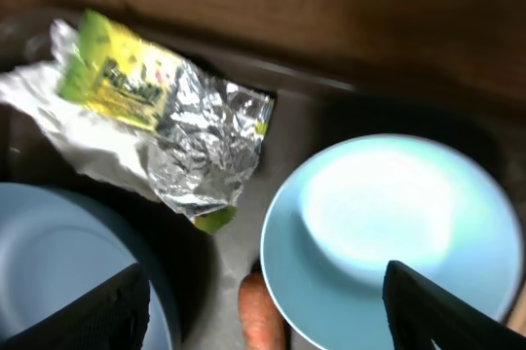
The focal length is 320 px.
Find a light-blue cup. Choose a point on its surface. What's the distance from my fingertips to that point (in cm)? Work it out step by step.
Where the fingertips would meet: pixel (258, 289), depth ≈ 9.5 cm
Light-blue cup: pixel (394, 238), depth ≈ 18.8 cm
Ahead = object depth − fingertip depth = 18.8 − 9.5 = 9.3 cm
Right of the fingertips ≈ 8.1 cm
Down from the fingertips ≈ 0.4 cm
Distance = √(ahead² + right² + down²) = √(9.3² + 8.1² + 0.4²) = 12.3 cm
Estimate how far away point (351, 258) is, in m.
0.195
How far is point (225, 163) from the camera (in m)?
0.199
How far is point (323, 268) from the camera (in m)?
0.194
